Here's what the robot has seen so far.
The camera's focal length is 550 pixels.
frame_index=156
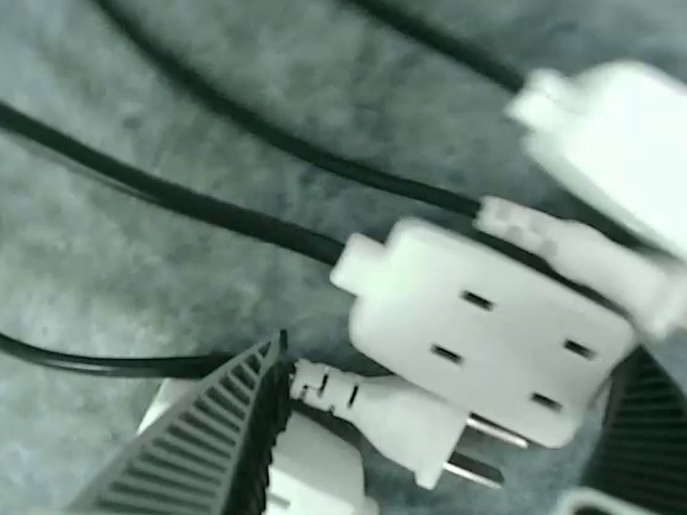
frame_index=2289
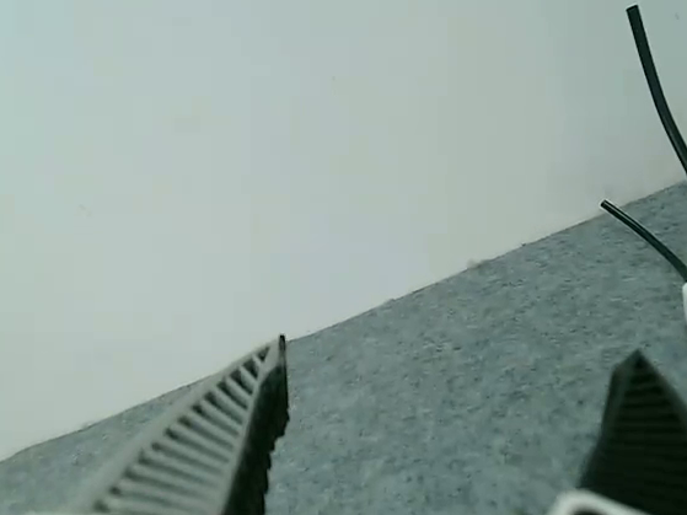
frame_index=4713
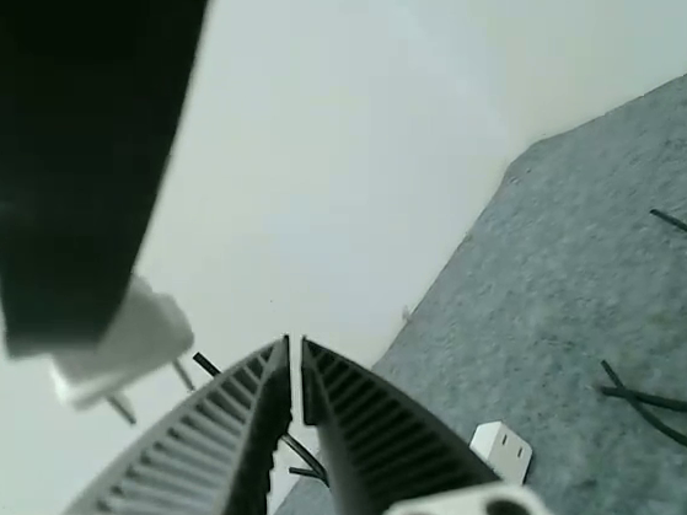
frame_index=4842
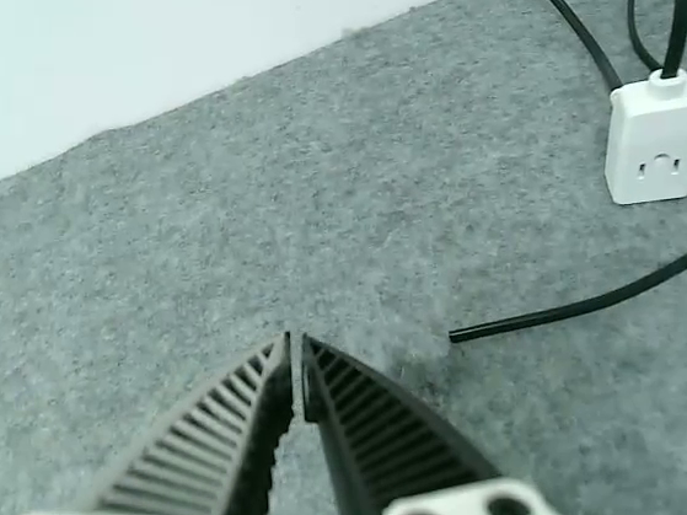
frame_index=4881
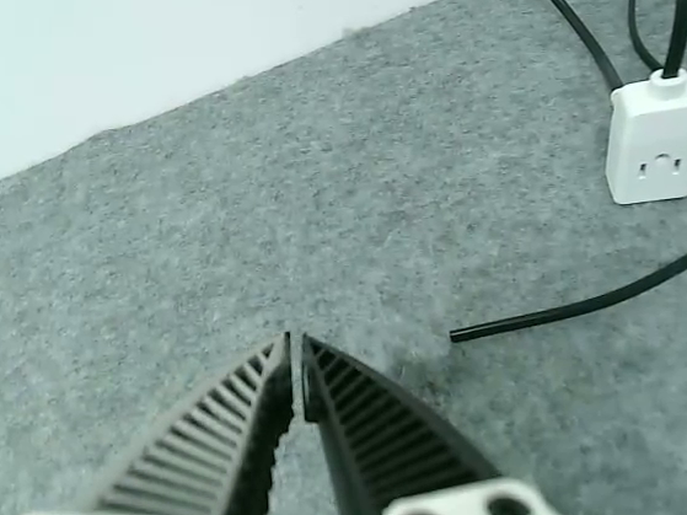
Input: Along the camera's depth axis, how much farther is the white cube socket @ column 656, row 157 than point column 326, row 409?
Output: 0.112 meters.
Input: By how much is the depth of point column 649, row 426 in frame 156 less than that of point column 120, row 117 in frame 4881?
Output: 0.290 meters.
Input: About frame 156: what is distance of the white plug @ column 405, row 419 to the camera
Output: 0.116 meters.
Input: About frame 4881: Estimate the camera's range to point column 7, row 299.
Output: 0.306 meters.
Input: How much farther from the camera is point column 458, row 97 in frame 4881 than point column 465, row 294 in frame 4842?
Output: 0.081 meters.
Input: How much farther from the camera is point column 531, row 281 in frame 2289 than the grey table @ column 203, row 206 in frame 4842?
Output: 0.109 meters.
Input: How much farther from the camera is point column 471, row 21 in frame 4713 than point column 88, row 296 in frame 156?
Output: 0.559 meters.
